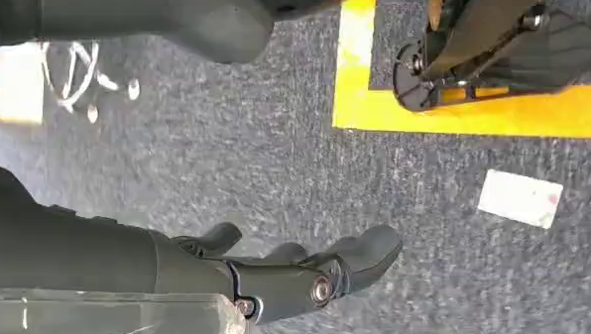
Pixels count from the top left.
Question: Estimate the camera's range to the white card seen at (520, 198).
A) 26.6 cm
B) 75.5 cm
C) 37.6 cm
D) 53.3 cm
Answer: D

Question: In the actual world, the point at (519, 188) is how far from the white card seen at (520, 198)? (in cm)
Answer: 1.2 cm

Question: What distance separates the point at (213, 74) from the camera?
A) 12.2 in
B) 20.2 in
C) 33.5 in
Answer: C

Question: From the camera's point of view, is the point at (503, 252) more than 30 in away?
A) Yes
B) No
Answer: B

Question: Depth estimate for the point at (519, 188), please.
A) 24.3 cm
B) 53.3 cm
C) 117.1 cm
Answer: B

